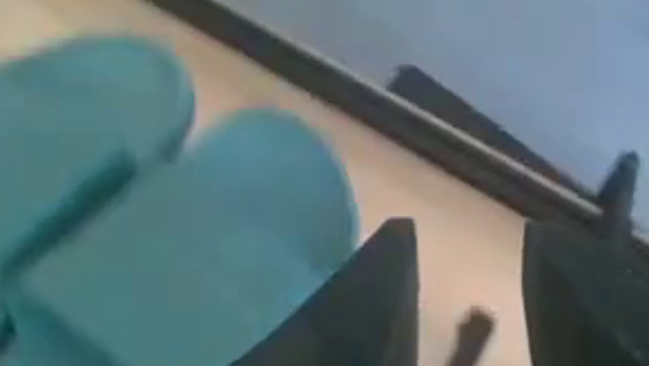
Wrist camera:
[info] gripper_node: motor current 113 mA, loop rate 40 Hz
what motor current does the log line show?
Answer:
the log line shows a motor current of 113 mA.
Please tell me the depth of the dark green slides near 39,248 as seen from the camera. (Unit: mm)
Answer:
298 mm.
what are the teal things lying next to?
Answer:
a dark strip or rail
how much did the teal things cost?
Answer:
can't tell from the photo
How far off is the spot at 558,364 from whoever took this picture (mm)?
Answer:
88 mm.
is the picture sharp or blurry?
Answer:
pretty blurry
